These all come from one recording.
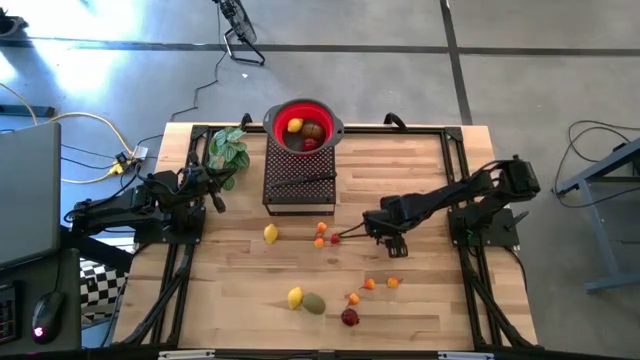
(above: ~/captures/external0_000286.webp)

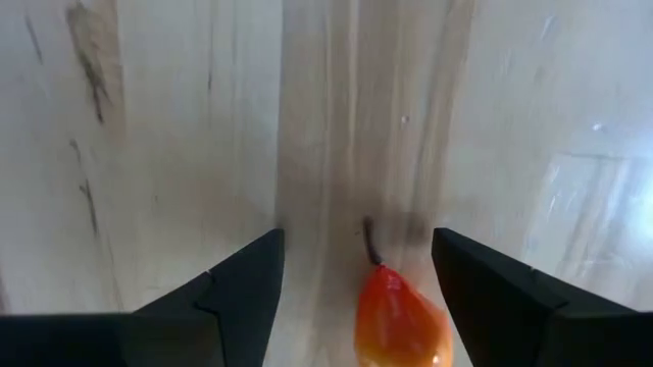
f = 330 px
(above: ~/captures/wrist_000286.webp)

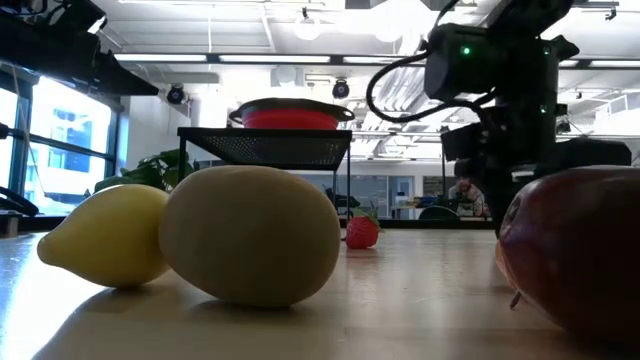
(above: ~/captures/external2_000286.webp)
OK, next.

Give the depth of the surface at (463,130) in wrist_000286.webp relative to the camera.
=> 10.4 centimetres
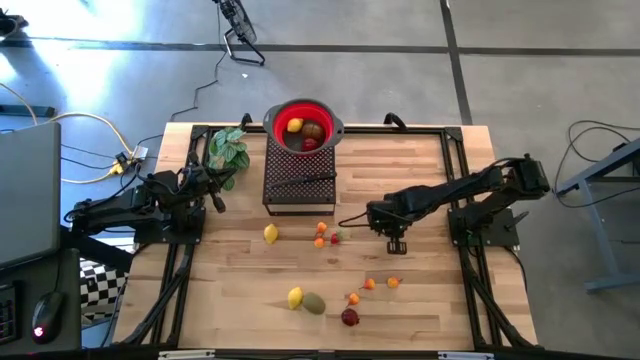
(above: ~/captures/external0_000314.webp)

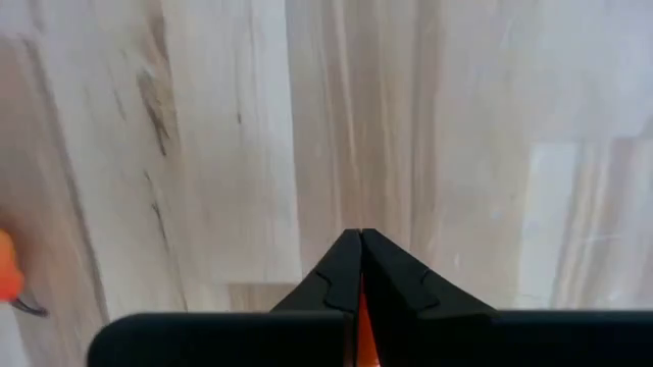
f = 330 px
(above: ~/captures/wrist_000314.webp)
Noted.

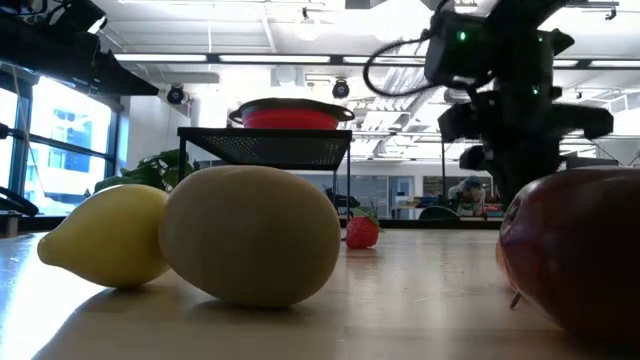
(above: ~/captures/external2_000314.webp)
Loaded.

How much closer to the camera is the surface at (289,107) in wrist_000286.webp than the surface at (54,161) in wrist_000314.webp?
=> 3.2 centimetres
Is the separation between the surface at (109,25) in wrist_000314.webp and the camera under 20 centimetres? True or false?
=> true
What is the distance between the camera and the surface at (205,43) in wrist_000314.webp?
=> 11.8 centimetres
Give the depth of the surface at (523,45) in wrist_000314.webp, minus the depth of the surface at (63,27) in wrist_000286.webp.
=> 2.6 centimetres
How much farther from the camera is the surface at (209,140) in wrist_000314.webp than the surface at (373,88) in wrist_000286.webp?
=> 2.8 centimetres
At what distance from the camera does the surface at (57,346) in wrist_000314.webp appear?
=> 15.0 centimetres
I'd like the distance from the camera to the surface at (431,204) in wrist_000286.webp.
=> 11.0 centimetres
